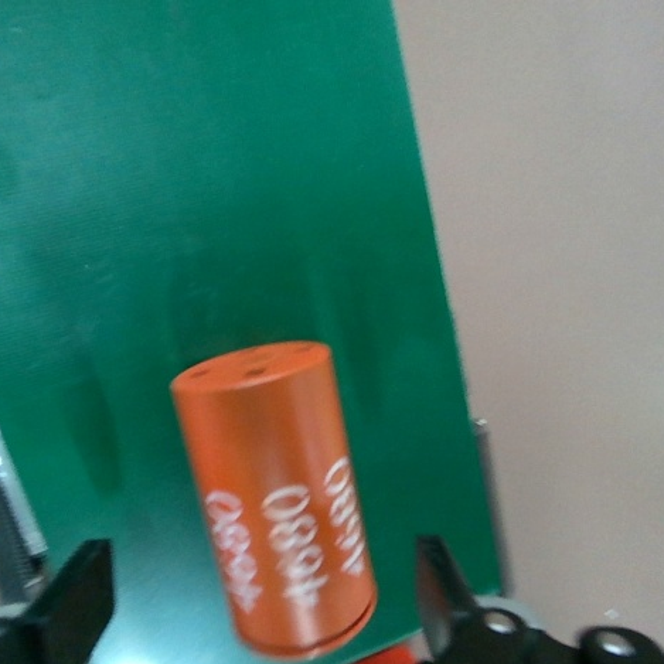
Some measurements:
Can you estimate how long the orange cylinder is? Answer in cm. 8.7 centimeters.
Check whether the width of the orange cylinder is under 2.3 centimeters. No.
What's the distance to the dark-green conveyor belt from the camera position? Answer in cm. 16.2 centimeters.
